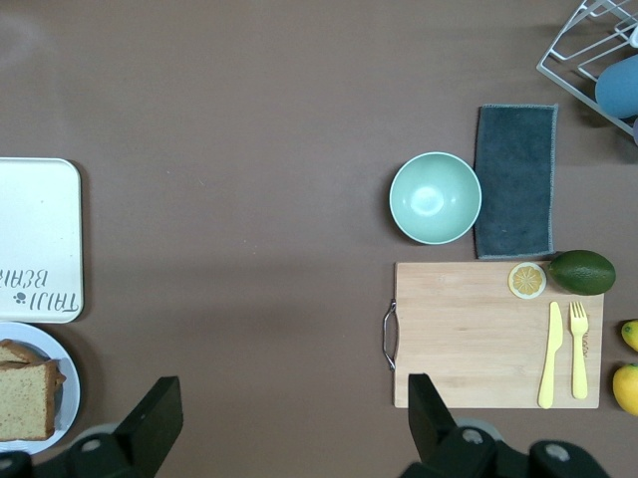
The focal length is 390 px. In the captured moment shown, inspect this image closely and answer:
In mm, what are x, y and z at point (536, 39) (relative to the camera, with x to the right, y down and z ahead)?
(334, -313, 593)

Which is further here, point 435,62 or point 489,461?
point 435,62

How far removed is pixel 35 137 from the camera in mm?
612

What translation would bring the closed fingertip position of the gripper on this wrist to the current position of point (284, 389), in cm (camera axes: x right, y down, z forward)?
(-4.9, 18.4, 46.4)

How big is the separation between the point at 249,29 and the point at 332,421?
0.641m

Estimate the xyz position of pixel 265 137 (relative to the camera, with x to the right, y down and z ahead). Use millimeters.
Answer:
(-87, -162, 606)

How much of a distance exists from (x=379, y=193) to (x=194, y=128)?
12.15 inches

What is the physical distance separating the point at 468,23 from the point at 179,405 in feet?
2.169

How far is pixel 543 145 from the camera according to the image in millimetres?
598

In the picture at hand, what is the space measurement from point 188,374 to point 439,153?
1.723 feet

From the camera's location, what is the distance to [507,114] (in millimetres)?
595

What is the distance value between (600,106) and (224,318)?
0.658m

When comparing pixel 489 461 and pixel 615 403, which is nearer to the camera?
pixel 489 461

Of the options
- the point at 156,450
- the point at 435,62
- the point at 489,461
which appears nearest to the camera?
the point at 489,461

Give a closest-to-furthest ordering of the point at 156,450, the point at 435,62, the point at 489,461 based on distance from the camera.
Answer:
the point at 489,461, the point at 156,450, the point at 435,62

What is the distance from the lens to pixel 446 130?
1.977 ft

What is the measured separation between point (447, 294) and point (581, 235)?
0.774ft

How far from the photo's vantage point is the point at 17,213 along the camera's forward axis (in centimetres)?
61.7

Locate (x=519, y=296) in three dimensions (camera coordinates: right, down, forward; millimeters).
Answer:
(312, 88, 603)

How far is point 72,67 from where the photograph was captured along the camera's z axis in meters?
0.604

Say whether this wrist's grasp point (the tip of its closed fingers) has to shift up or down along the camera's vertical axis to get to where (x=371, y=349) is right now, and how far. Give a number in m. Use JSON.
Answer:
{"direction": "down", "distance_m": 0.116}

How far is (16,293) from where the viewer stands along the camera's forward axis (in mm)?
626

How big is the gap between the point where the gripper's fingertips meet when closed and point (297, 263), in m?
0.455

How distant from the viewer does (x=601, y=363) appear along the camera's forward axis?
618 mm

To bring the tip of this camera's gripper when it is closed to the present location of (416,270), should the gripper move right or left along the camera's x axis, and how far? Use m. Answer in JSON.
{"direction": "right", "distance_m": 0.160}

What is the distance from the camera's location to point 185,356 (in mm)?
628

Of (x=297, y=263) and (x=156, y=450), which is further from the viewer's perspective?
(x=297, y=263)
